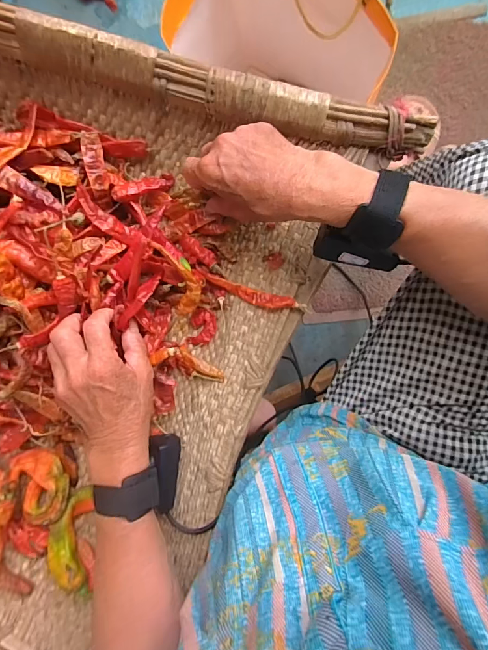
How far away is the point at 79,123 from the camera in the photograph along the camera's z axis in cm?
35.0

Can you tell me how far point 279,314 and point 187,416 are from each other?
6.00 inches

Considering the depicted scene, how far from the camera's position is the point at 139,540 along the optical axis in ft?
1.096

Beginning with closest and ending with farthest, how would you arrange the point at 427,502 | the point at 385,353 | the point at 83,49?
the point at 427,502 → the point at 83,49 → the point at 385,353

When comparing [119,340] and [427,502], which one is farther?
[119,340]

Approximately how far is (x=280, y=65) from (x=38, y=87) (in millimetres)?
496

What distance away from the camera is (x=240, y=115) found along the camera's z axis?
31.8 centimetres

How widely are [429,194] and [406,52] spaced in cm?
63.1

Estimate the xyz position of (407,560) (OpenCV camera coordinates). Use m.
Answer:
(0.095, 0.135, 0.224)

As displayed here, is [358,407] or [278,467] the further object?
[358,407]

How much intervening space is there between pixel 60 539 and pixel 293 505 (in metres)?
0.270

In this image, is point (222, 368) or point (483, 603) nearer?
point (483, 603)

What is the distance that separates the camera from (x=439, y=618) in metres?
0.197

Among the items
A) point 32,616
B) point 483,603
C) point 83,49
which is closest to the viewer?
point 483,603

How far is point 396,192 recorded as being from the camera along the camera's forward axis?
24.7cm

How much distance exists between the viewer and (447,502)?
0.860 feet

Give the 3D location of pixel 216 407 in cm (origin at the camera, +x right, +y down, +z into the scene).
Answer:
(-2.8, 8.3, 39.5)

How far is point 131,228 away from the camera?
375 millimetres

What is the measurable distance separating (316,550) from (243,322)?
20.2 cm

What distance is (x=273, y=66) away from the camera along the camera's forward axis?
0.665 meters

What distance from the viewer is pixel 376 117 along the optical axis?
0.308 meters

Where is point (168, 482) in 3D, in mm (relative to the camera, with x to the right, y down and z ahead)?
(-75, 155, 387)

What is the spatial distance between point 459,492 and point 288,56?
0.724 m
